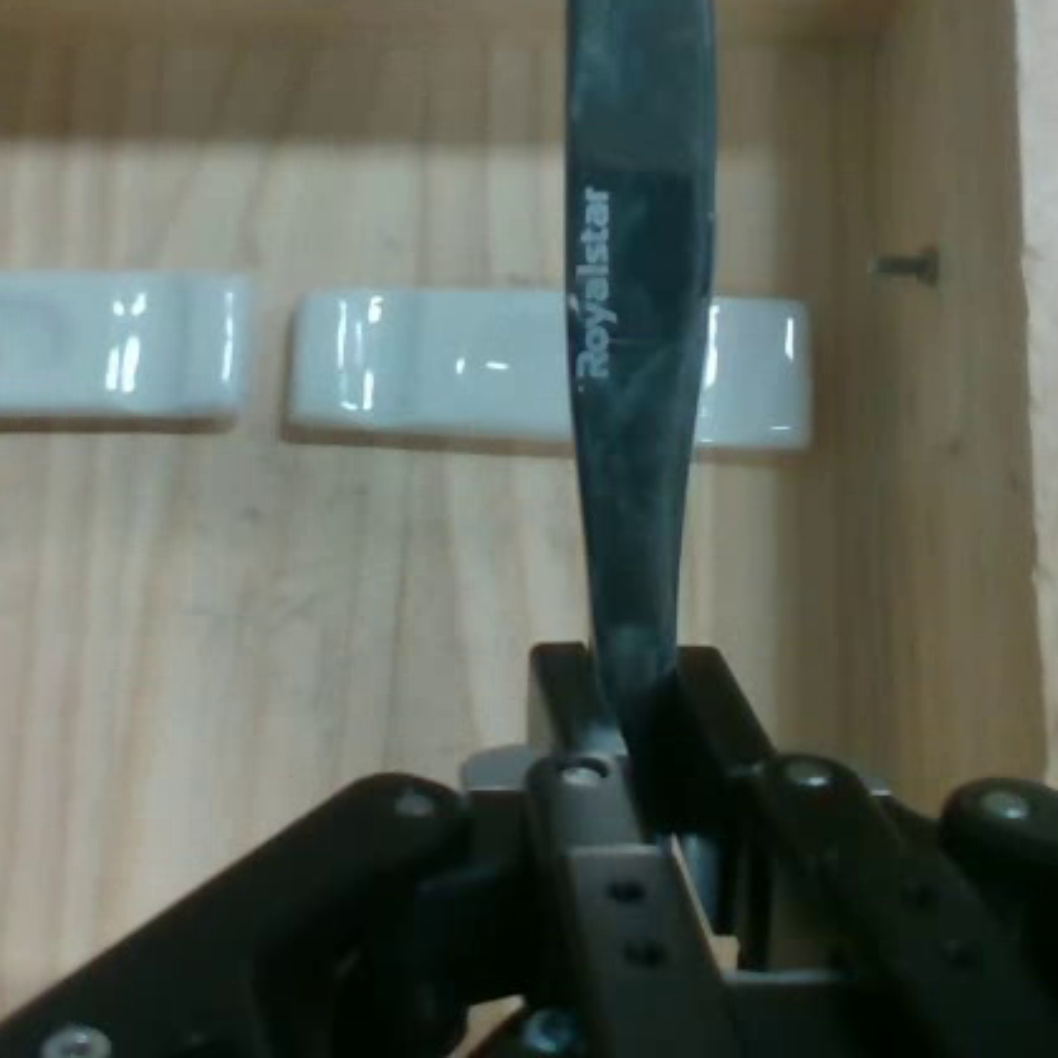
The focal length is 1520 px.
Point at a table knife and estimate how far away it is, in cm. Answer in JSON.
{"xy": [637, 354], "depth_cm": 16.8}
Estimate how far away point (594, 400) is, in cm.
17.0
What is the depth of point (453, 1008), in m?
0.135
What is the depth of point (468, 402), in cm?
32.6
